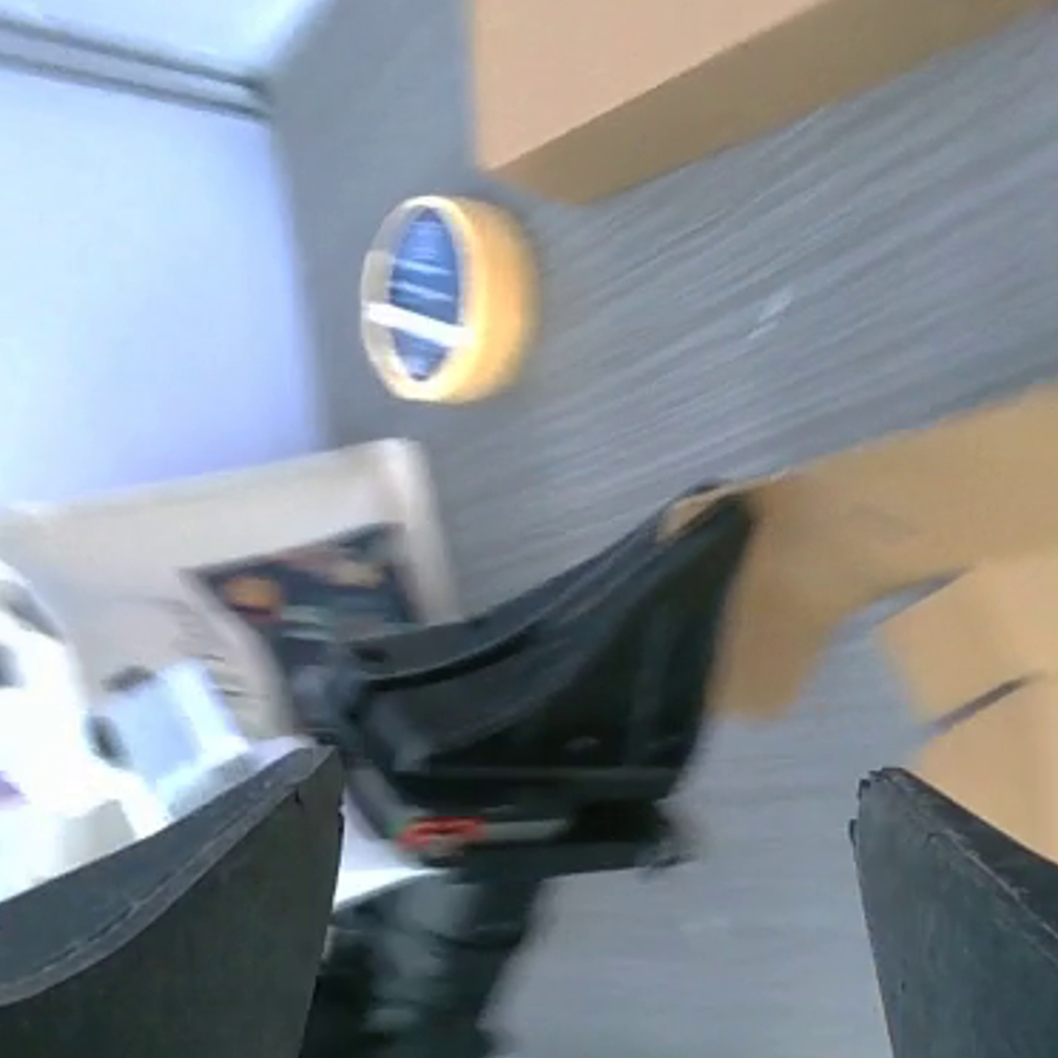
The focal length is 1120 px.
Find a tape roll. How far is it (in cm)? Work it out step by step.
Pixel: (450, 271)
Opposite edges: (447, 197), (447, 402)
Size in pixels = 402 - 197 = 205 px
True size ≈ 10.3 cm
Depth = focal length × true size / size in pixels = 1120 × 10.3 / 205 = 56.3 cm
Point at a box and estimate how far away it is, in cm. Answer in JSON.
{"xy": [607, 81], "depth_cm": 43.5}
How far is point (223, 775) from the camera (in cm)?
23.3
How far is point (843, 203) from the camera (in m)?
0.433
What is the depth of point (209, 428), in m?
0.814
